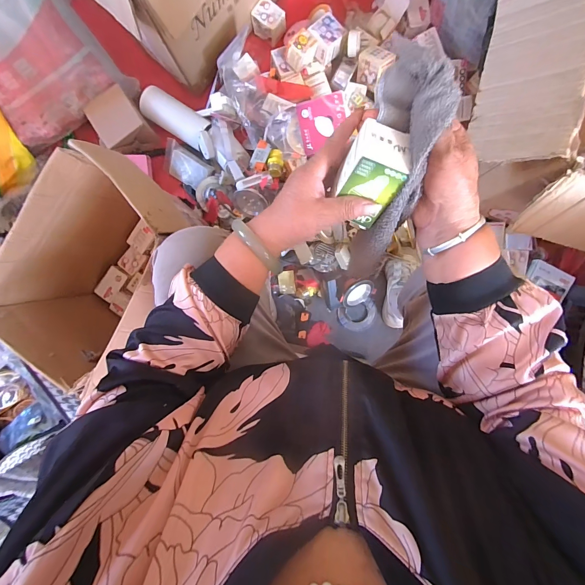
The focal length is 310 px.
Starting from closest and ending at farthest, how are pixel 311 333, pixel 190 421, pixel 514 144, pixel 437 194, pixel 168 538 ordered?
pixel 168 538
pixel 190 421
pixel 437 194
pixel 514 144
pixel 311 333

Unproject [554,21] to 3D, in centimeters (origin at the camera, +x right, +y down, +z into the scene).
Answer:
(39.8, -41.2, 47.4)

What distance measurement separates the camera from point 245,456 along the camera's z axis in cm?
23.5

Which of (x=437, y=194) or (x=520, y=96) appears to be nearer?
(x=437, y=194)

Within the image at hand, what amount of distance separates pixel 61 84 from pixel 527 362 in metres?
0.980

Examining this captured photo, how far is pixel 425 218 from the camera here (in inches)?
12.23

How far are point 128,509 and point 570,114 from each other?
27.11 inches

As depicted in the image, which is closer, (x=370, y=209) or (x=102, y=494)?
(x=102, y=494)

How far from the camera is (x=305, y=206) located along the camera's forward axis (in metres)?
0.300

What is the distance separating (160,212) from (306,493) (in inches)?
18.25

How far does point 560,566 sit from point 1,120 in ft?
3.585

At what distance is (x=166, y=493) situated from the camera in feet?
0.651

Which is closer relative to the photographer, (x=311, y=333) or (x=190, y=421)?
(x=190, y=421)

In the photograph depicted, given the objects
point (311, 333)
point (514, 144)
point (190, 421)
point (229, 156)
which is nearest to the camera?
point (190, 421)

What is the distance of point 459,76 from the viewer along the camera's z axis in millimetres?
738

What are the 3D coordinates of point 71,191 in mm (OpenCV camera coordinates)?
(-390, -179, 551)

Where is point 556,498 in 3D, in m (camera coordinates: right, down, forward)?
(0.176, 0.137, 0.207)

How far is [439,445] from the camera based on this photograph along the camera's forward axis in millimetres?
253

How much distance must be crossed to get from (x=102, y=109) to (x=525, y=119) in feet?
2.881

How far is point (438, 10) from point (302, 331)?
2.528ft

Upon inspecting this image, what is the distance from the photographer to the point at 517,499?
0.210 m

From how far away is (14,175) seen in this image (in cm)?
78.5

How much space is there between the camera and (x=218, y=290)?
1.069 feet
